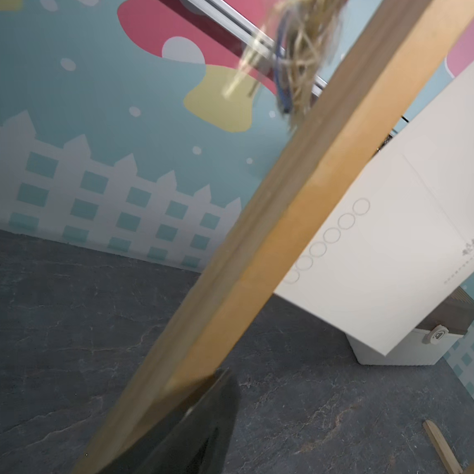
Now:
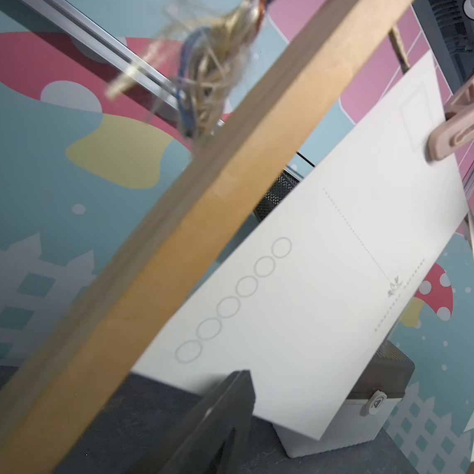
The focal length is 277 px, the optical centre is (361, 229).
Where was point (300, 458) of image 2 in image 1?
[368, 366]
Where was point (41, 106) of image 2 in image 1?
[163, 62]
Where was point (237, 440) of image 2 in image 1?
on the gripper
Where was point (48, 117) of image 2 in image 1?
[169, 72]
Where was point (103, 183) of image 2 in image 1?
[211, 128]
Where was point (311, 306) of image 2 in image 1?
[374, 248]
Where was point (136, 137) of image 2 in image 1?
[232, 84]
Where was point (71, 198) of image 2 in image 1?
[191, 141]
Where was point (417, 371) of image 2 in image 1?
out of view
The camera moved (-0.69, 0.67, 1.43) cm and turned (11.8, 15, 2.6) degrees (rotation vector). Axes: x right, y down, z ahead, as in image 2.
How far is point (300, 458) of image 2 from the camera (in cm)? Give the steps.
In image 1: (368, 366)
Lens distortion: small, but non-square pixels can throw off triangulation
Estimated depth ≈ 53.5 cm
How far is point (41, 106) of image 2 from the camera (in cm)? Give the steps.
In image 1: (163, 62)
Lens distortion: small, but non-square pixels can throw off triangulation
Estimated depth ≈ 34.8 cm
